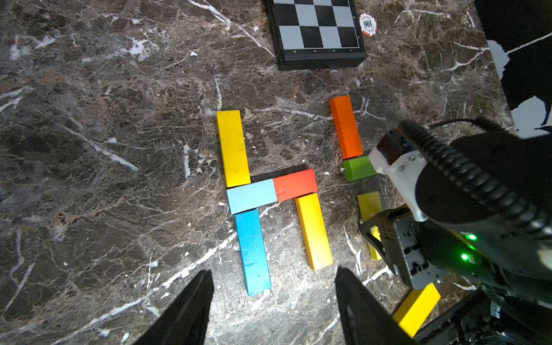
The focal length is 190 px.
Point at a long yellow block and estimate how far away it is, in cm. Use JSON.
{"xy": [315, 236], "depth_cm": 25.7}
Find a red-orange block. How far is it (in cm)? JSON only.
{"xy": [340, 103], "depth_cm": 29.5}
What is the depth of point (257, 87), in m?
0.277
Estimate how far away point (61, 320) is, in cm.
19.0
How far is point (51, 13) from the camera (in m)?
0.221
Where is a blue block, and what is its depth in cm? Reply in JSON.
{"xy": [248, 220], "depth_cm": 23.6}
